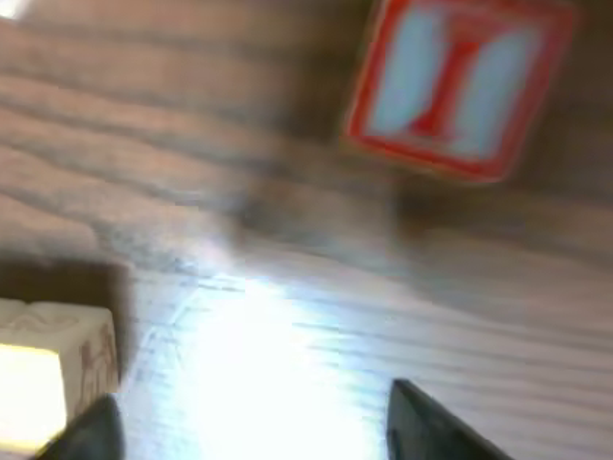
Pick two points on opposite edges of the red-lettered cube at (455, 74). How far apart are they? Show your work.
Actual size ≈ 3.1 cm
Endpoints: (367, 52), (543, 97)
Apparent size = sqrt((543 - 367)^2 + (97 - 52)^2) = 182 px
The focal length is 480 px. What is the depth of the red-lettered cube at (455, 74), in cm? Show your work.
Depth = focal length * actual size / apparent size = 480 * 3.1 / 182 = 8.2 cm
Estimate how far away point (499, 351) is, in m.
0.12
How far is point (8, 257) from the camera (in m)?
0.15
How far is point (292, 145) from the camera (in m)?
0.12
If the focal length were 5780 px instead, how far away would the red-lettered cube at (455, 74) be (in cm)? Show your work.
Depth = focal length * actual size / apparent size = 5780 * 3.1 / 182 = 98.5 cm
